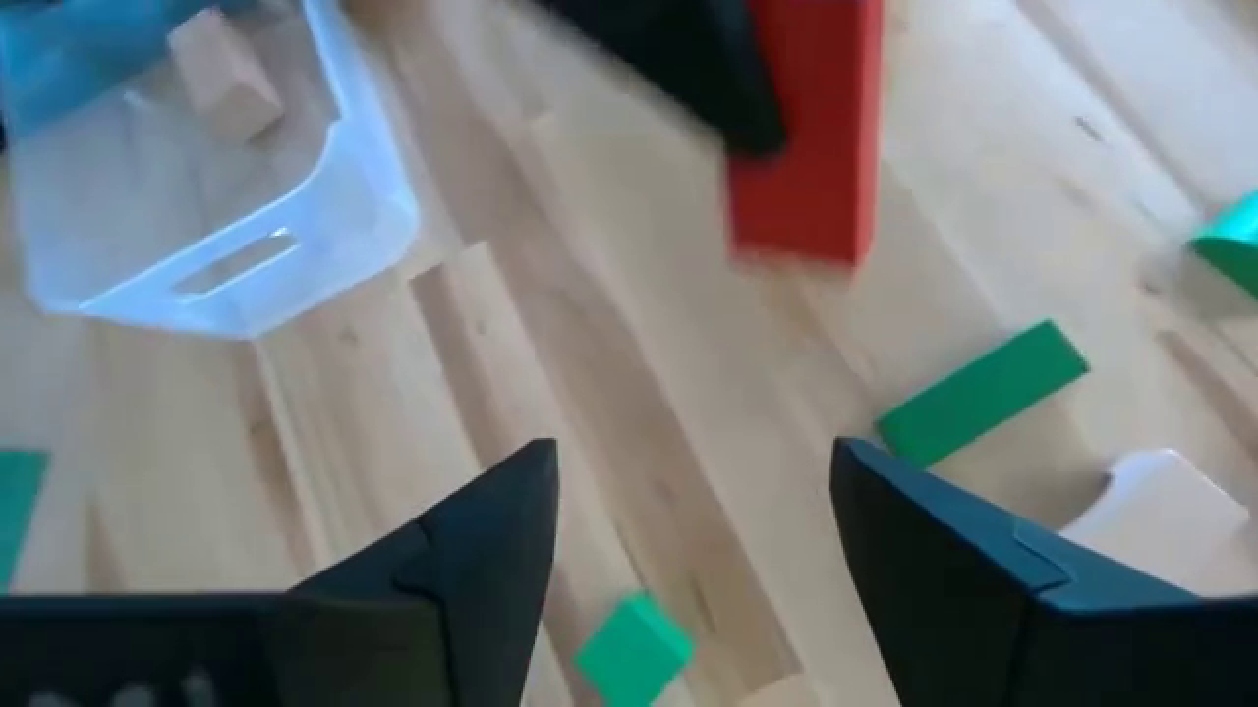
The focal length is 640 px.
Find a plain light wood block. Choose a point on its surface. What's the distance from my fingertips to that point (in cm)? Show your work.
Where the fingertips would meet: pixel (703, 463), depth ≈ 10.9 cm
Plain light wood block: pixel (232, 97), depth ≈ 33.2 cm
Ahead = object depth - fingertip depth = 33.2 - 10.9 = 22.3 cm
Right of the fingertips ≈ -22.6 cm
Down from the fingertips ≈ -15.4 cm
Distance = sqrt(ahead^2 + right^2 + down^2) = sqrt(22.3^2 + (-22.6)^2 + (-15.4)^2) = 35.3 cm
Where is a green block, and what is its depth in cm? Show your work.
Pixel: (1029, 370)
Edge pixels: (965, 368), (998, 423)
Apparent size = sqrt((998 - 965)^2 + (423 - 368)^2) = 64 px
True size ≈ 2.4 cm
Depth = focal length * true size / apparent size = 640 * 2.4 / 64 = 24.0 cm
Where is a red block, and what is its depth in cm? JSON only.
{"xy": [800, 193], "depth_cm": 12.3}
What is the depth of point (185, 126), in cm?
36.4
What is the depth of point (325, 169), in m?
0.246
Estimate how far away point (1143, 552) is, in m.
0.203
